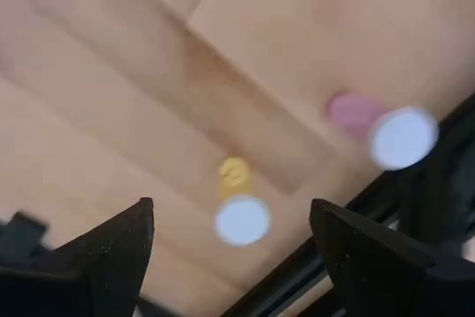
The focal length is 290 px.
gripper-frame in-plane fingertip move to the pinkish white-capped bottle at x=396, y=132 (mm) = 68 right and 24 up
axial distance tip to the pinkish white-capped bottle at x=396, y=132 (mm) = 21
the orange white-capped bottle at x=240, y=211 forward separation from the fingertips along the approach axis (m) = 0.022
